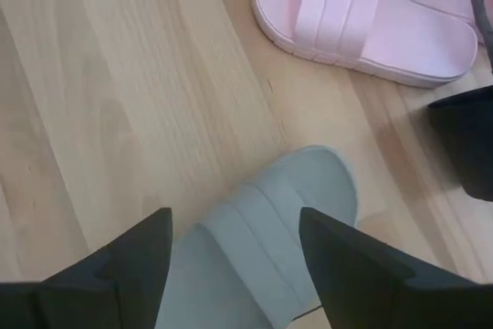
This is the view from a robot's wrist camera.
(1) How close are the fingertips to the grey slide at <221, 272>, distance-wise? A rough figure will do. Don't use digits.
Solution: thirteen centimetres
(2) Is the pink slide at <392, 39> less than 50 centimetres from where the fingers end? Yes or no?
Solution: yes
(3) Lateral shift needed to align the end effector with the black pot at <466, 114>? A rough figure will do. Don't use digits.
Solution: twenty-three centimetres to the right
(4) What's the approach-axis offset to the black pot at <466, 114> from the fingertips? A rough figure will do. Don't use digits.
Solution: eighteen centimetres
